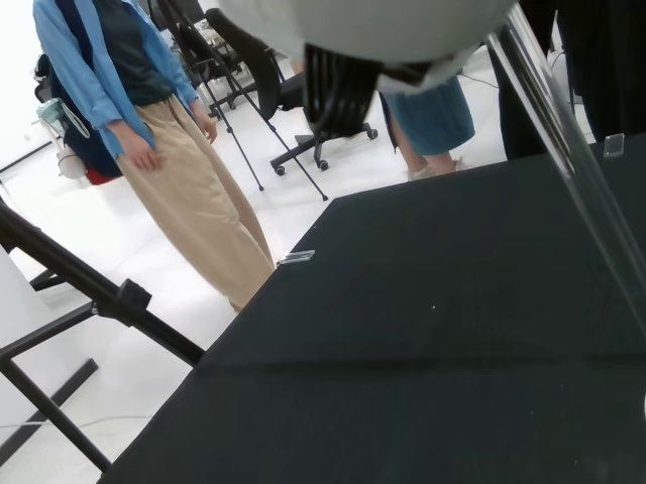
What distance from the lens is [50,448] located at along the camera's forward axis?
222.0cm

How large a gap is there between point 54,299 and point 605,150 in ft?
11.135

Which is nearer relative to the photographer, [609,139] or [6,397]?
[609,139]

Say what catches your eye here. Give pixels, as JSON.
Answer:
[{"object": "rod", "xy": [570, 166]}]

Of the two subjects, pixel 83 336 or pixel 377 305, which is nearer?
pixel 377 305

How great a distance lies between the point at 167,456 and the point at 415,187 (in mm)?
426

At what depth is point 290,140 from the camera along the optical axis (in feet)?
14.203

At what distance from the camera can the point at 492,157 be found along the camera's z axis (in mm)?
2720

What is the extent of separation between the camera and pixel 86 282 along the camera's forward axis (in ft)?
1.917

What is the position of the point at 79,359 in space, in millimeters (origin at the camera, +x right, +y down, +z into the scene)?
(-987, 468, 2487)

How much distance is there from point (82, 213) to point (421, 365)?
5.013 metres

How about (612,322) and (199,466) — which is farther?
(199,466)

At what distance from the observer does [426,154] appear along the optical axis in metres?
2.511

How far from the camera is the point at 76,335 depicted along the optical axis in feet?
9.522

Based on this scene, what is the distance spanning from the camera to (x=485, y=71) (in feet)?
12.967

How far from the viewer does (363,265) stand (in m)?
0.631

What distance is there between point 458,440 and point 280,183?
10.835ft

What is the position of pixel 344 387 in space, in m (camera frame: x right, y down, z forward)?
(0.014, 0.110, 0.467)
